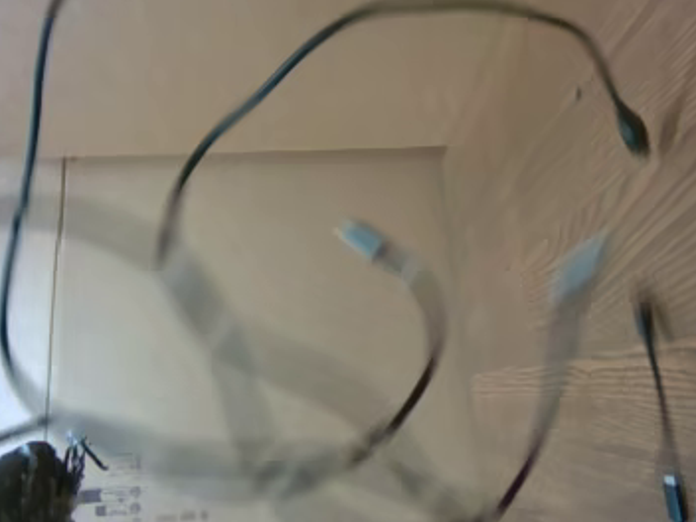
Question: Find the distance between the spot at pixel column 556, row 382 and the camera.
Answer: 0.629 m.

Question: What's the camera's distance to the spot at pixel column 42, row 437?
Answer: 1.071 m.

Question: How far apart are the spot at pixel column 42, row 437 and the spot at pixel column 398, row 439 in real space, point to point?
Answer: 0.571 m.

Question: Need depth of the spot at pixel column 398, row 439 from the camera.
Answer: 1.063 m.

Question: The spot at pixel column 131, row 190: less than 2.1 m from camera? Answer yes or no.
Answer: Yes.

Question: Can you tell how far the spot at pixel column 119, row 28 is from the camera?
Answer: 0.692 m.

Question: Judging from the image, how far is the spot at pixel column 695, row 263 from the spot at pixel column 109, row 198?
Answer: 1.003 m.

